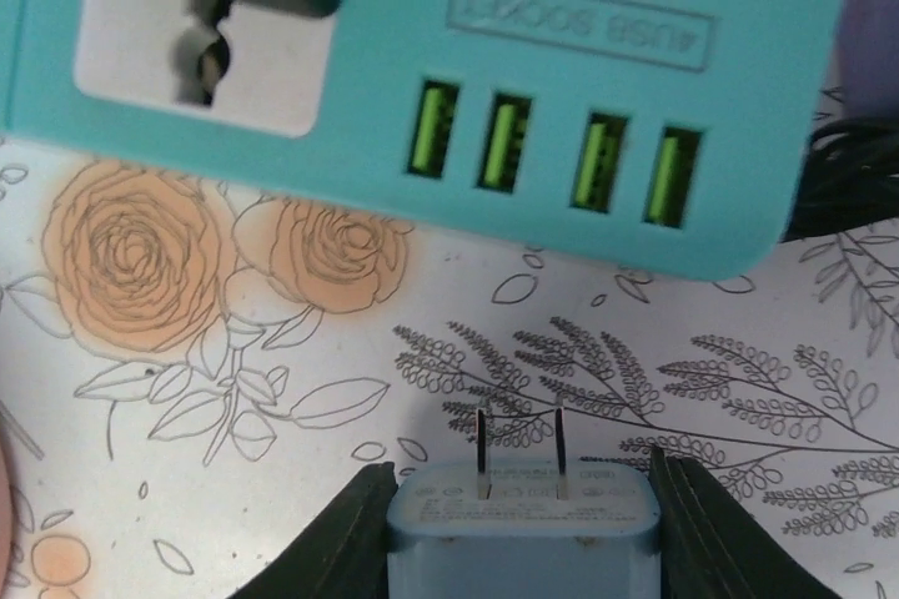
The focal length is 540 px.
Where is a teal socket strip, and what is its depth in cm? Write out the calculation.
Position in the image: (401, 100)
Opposite edges: (35, 139), (807, 139)
Span in pixels = 807 - 35 = 772 px
Real span ≈ 10.1 cm
Distance from the camera = focal length * real span / span in pixels = 540 * 10.1 / 772 = 7.1 cm
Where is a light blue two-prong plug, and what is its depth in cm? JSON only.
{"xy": [523, 537], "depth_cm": 7.4}
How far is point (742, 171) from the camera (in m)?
0.066
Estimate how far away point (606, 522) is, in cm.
7.5
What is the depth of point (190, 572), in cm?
10.7
